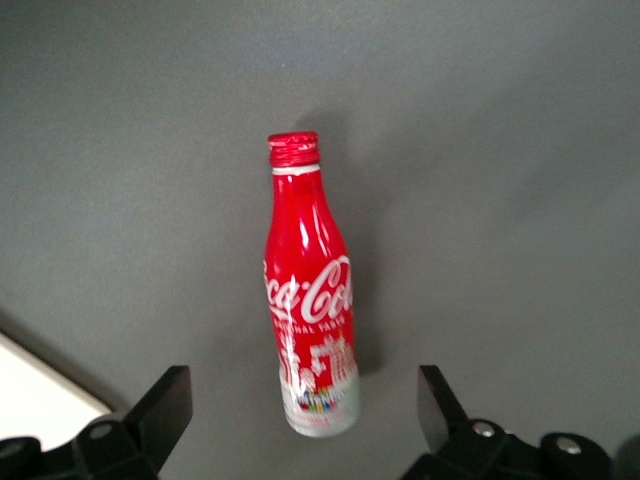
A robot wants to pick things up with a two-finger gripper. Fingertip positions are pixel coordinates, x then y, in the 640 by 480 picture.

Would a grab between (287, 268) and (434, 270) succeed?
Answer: No

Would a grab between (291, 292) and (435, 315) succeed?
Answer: No

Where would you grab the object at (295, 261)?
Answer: [[252, 290], [368, 281]]

